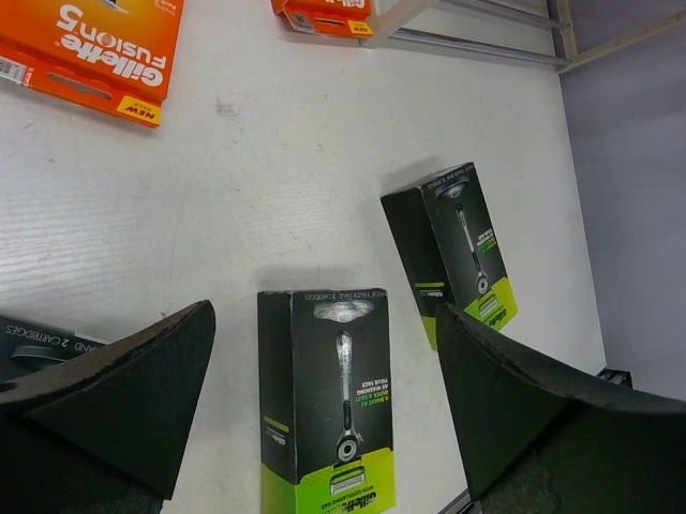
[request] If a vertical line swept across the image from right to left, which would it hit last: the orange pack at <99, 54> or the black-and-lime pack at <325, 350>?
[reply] The orange pack.
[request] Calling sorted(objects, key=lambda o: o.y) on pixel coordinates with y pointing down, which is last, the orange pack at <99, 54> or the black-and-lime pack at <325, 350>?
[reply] The black-and-lime pack.
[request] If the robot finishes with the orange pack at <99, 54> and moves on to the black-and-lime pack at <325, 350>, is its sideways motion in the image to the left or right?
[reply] Right.
